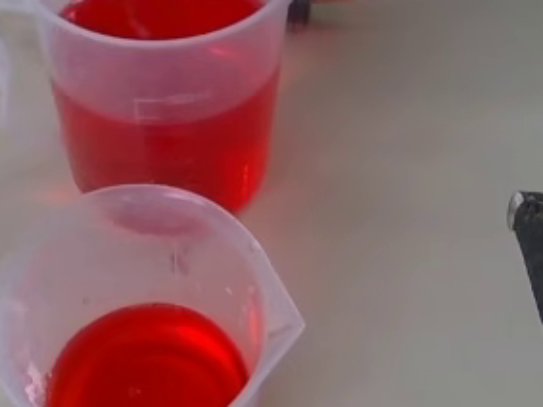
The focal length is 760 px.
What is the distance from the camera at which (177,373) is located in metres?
0.26

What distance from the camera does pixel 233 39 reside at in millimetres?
236

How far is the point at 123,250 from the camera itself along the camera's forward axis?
0.23 metres

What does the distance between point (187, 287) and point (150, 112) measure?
0.193ft

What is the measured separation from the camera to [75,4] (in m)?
0.28

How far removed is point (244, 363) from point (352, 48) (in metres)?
0.18

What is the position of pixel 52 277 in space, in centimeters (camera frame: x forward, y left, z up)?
(22.0, 6.5, -2.2)

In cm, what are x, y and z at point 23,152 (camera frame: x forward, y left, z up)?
(32.5, 10.9, 2.2)

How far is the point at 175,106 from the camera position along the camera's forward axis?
24.9 cm

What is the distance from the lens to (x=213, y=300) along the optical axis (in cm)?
24.4

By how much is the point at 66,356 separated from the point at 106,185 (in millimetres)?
72

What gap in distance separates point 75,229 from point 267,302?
6.0 cm

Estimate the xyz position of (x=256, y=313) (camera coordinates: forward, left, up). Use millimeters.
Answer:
(218, 5, -31)

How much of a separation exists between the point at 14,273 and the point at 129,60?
0.243 feet

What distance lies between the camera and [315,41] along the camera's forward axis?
0.37 meters

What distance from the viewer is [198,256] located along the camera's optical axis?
0.752 feet

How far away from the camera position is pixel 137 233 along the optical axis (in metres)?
0.23
